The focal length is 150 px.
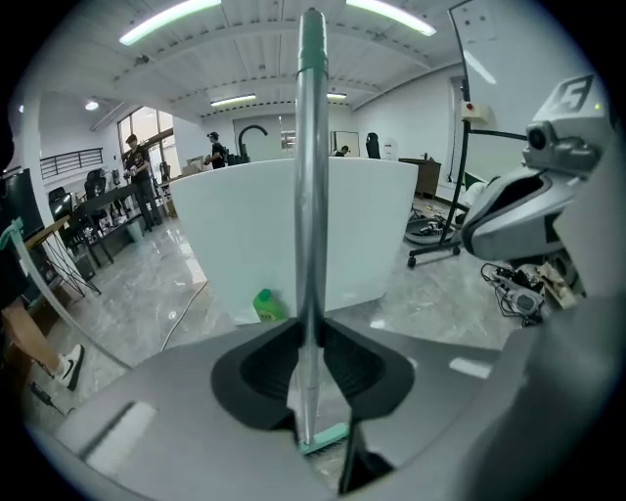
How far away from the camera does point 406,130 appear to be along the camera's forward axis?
2.435 m

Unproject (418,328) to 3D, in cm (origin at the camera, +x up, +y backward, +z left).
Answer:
(-30.2, -46.4, -42.1)

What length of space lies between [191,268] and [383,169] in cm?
119.3

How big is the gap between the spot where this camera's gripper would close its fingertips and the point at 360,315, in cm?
52.1

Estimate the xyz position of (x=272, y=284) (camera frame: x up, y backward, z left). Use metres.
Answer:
(-0.102, -0.442, 0.117)

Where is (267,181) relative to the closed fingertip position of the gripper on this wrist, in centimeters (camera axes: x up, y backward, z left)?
(20.5, -18.7, 10.1)

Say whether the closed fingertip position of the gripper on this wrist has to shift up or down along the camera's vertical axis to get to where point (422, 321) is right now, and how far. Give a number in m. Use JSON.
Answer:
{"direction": "down", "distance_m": 0.234}

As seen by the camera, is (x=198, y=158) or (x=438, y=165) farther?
(x=198, y=158)

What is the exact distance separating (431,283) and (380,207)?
1.970ft

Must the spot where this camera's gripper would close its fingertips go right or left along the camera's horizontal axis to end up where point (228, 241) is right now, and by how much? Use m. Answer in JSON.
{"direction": "left", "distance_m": 0.215}

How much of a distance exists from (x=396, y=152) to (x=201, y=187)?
4.188m

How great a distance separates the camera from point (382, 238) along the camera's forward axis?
445 millimetres

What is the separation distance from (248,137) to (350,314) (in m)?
5.640

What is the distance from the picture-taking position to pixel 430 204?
2035 mm

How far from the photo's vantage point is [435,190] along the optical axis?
2233 millimetres

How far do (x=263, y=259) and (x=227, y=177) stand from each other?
222mm

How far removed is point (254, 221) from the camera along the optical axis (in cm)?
33.5

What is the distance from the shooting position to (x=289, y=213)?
34.4cm

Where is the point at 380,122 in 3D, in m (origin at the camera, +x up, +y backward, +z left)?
(3.498, -3.038, -1.889)

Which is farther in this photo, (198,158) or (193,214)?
(198,158)

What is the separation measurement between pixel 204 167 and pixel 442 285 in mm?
6345

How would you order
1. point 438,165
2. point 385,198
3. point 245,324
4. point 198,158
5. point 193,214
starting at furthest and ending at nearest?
point 198,158 > point 438,165 > point 245,324 > point 385,198 > point 193,214

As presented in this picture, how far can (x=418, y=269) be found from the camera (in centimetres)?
75.0

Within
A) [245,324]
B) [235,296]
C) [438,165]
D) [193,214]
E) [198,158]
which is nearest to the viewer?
[193,214]

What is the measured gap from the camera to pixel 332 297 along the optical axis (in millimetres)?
535

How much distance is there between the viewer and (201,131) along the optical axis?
3.426 m

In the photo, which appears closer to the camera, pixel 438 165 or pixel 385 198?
pixel 385 198
